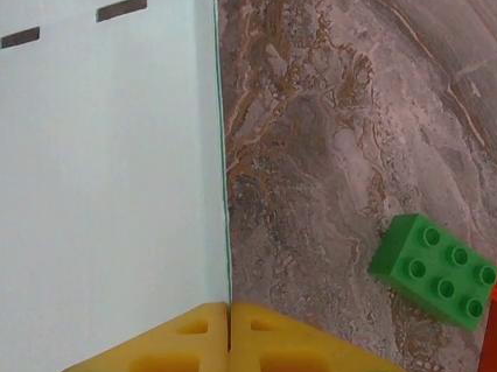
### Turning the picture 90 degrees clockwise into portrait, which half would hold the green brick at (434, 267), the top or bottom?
bottom

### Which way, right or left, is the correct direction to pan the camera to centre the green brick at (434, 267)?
right

